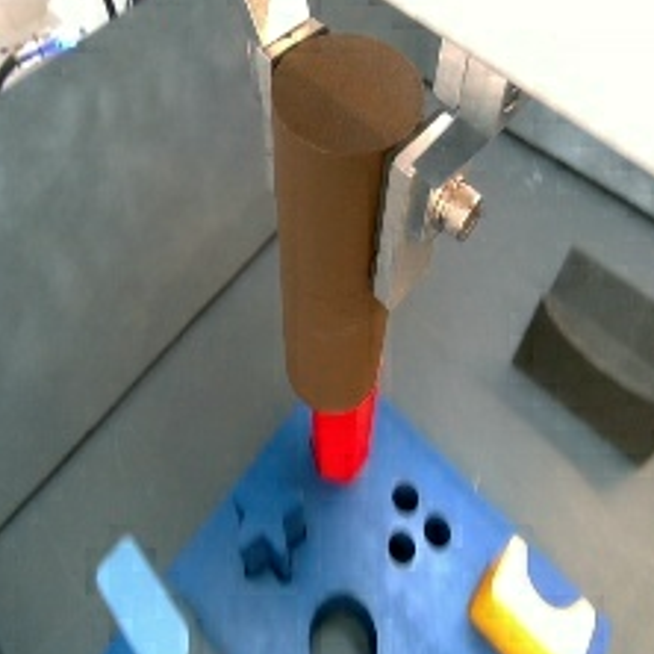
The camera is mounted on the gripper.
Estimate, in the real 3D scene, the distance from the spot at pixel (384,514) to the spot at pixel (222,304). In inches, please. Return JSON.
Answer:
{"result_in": 9.1}
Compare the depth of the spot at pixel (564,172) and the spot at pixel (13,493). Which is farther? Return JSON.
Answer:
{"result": "spot at pixel (564,172)"}
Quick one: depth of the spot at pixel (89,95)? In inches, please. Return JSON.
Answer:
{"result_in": 15.2}
